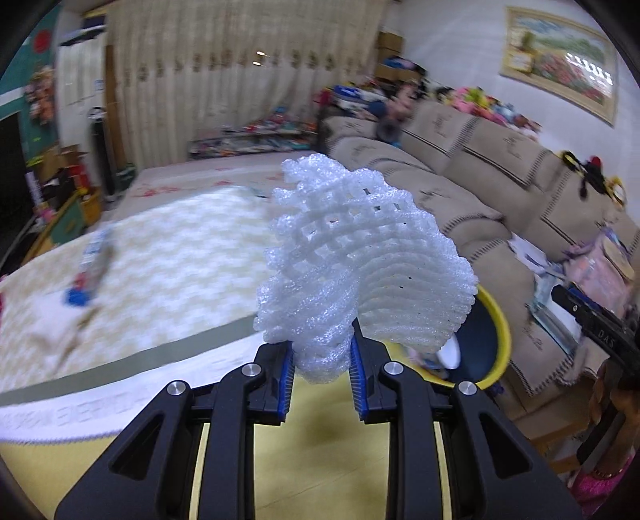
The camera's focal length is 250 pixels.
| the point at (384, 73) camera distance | 189.8 cm |
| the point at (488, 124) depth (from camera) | 119.1 cm |
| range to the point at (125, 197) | 146.3 cm |
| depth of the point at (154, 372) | 17.8 cm |
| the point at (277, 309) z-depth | 9.2 cm |
